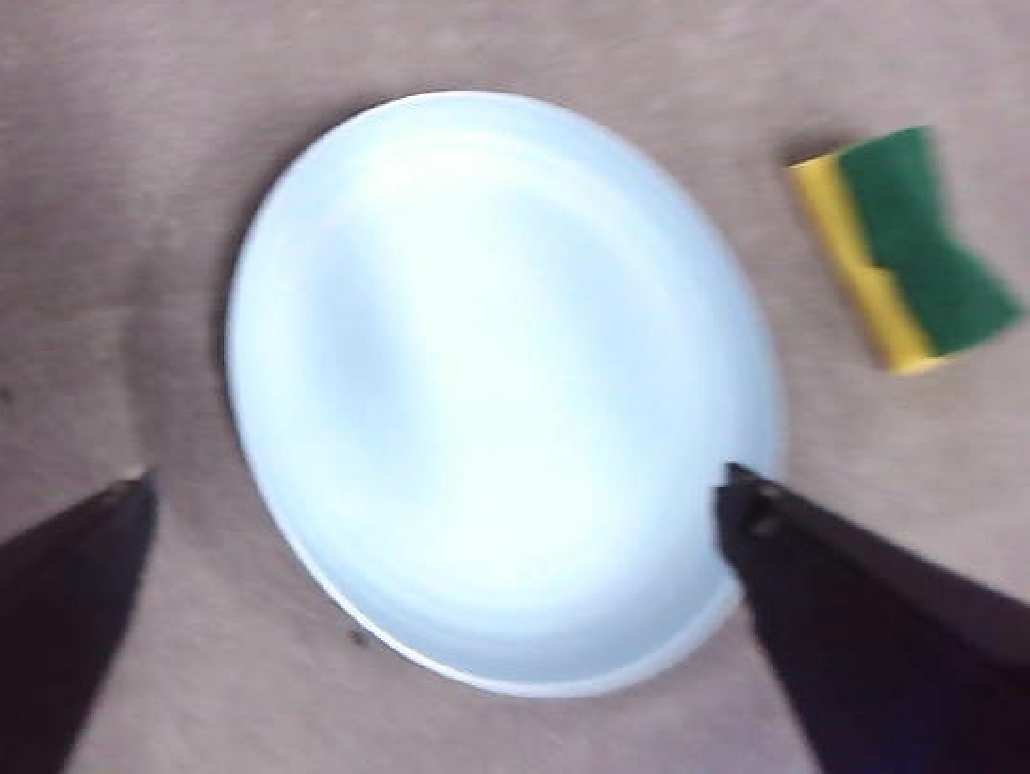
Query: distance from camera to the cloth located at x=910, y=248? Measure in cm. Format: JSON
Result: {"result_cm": 36.6}
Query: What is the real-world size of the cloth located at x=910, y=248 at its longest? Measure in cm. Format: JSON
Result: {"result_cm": 9.8}
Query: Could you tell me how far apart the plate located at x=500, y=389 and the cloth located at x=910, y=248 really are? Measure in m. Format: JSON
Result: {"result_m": 0.196}
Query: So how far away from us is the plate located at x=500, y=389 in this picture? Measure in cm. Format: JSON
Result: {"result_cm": 30.5}
